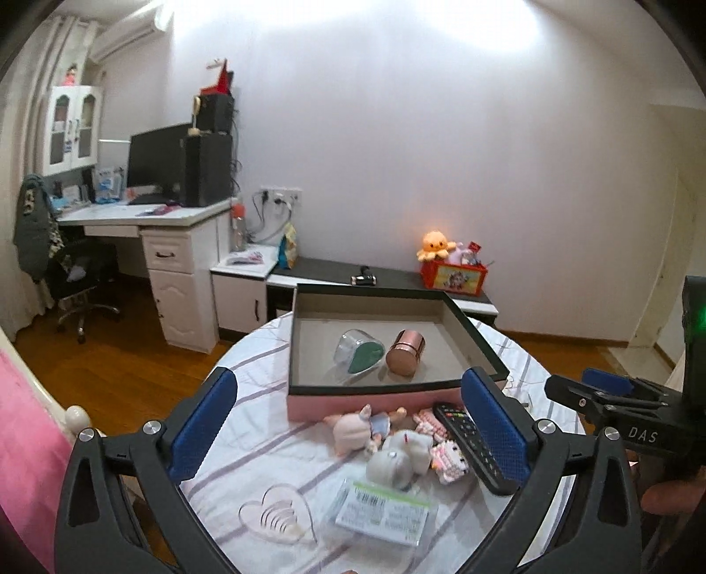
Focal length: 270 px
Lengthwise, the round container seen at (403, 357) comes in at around 6.4 cm.
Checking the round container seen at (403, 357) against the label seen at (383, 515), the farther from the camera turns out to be the round container.
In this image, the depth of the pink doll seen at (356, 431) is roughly 24.5 cm.
